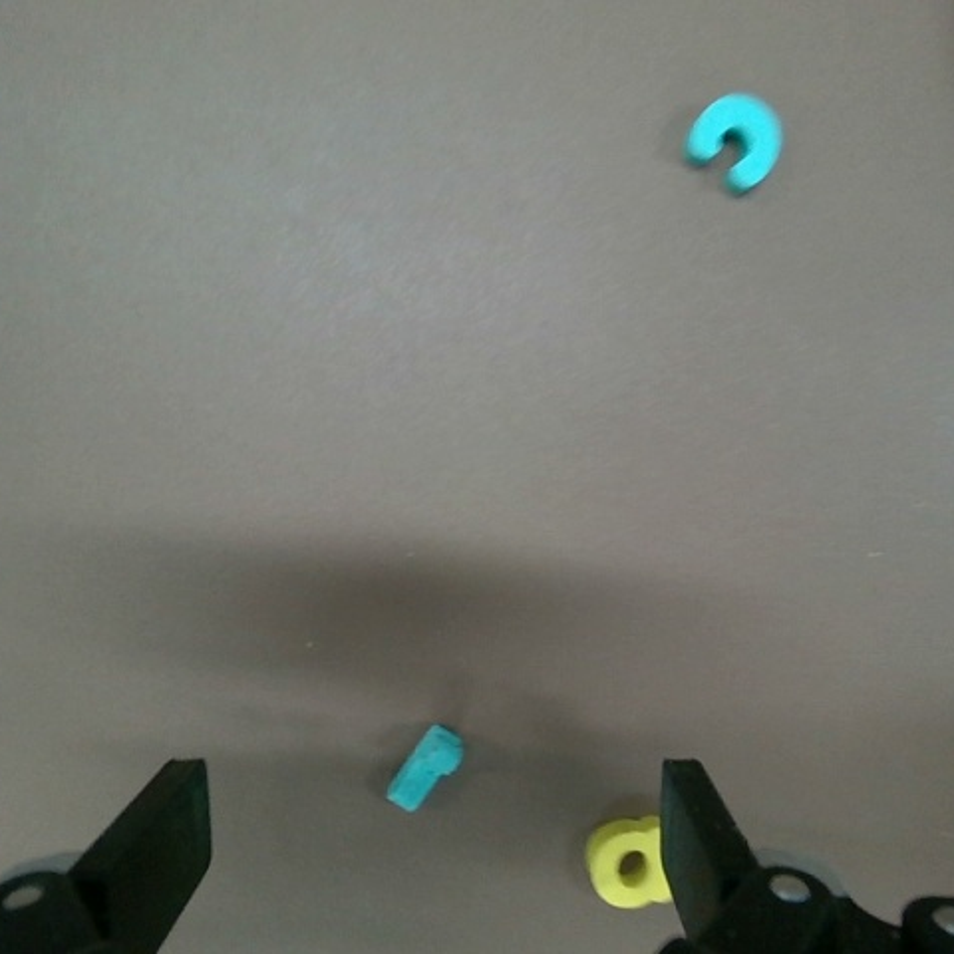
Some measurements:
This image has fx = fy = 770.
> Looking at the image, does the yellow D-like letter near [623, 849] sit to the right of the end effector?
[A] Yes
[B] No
A
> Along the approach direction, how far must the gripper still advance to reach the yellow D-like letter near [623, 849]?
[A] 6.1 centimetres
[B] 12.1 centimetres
A
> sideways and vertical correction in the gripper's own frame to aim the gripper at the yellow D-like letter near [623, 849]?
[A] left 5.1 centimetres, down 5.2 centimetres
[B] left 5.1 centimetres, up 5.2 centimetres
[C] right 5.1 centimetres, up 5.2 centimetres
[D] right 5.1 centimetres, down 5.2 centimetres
D
